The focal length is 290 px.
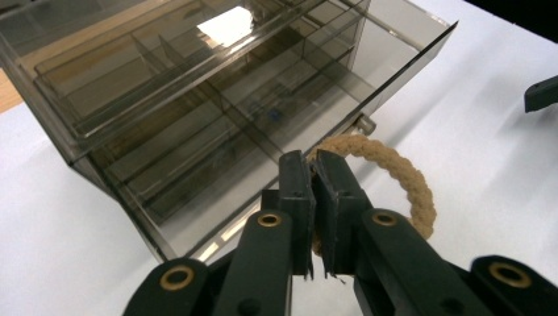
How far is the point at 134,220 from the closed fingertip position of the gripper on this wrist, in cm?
7.4

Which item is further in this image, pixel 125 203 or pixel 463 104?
pixel 463 104

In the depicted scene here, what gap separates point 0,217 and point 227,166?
0.580 ft

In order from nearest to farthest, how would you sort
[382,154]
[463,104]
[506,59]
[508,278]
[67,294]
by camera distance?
[508,278] < [382,154] < [67,294] < [463,104] < [506,59]

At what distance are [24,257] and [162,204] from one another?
10.9 cm

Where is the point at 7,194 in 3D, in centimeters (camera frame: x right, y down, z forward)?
(-21.9, 2.9, 22.8)

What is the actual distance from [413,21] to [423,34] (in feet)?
0.038

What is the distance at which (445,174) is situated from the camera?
0.789 ft

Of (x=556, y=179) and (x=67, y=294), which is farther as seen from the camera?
(x=556, y=179)

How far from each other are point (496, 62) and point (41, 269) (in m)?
0.454

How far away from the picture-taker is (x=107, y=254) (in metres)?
0.206

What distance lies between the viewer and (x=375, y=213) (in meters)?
0.073

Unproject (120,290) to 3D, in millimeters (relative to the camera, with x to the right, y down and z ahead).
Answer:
(-110, 91, 196)

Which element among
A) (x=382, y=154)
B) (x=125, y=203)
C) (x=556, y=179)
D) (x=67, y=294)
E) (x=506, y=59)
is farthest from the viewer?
(x=506, y=59)

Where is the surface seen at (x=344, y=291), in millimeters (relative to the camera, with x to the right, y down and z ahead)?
(45, 92, 197)

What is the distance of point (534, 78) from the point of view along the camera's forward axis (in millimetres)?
294

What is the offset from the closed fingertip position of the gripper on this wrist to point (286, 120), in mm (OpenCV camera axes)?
(-3, -43, 153)

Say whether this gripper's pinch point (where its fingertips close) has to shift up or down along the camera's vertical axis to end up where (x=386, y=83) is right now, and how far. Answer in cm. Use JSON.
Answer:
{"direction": "up", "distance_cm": 4.9}

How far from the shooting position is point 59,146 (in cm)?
12.7

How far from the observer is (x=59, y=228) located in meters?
0.215

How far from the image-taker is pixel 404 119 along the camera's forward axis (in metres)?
0.268

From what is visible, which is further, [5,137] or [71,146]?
[5,137]

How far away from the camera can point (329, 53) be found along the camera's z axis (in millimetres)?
240

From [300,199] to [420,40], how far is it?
192 millimetres

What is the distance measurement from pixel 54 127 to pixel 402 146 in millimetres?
246

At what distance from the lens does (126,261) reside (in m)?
0.205

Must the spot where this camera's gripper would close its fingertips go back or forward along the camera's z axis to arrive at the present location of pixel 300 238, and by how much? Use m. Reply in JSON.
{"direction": "back", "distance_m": 0.034}
